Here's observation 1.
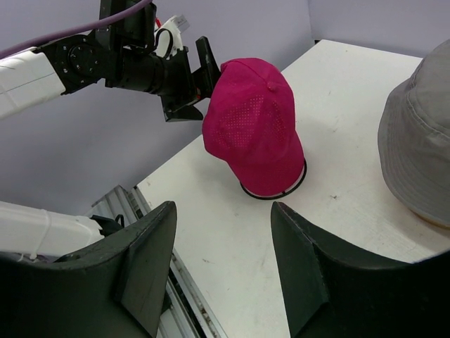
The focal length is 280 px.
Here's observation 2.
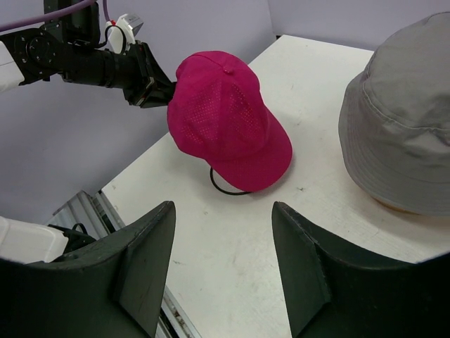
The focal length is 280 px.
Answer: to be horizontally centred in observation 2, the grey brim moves left.
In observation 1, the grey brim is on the right.
